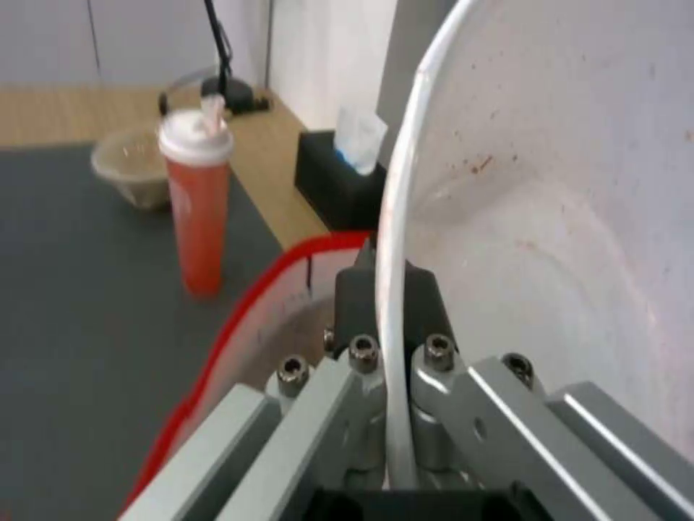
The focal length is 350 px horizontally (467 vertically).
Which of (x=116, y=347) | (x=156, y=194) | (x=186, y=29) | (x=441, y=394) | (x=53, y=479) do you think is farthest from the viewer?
(x=186, y=29)

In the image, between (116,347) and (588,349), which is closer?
(588,349)

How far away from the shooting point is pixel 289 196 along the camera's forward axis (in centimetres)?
77.3

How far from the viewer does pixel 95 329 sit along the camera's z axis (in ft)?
1.537

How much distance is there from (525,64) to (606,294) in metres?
0.110

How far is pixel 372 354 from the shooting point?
0.310 ft

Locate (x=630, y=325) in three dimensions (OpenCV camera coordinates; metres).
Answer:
(0.160, 0.029, 0.195)

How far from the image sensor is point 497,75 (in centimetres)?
16.7

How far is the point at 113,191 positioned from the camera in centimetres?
65.8

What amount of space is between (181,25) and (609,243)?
4.906 feet

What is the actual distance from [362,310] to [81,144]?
2.795 ft

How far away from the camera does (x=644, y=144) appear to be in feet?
0.593

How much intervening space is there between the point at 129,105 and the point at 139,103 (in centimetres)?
2.5

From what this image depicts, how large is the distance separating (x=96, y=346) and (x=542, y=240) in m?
0.517

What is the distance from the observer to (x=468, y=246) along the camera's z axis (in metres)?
0.192

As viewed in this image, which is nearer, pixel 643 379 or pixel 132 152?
pixel 643 379

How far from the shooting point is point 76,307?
0.484 m

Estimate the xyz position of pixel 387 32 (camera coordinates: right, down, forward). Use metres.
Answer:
(0.082, -0.347, 0.717)

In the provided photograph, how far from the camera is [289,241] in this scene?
26.75 inches

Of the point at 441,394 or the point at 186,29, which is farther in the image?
the point at 186,29

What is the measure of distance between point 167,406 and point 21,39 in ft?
4.008

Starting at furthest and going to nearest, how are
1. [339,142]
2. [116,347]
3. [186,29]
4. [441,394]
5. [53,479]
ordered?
[186,29]
[339,142]
[116,347]
[53,479]
[441,394]

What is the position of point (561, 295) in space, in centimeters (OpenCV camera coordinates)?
(12.3, 1.6, 20.0)
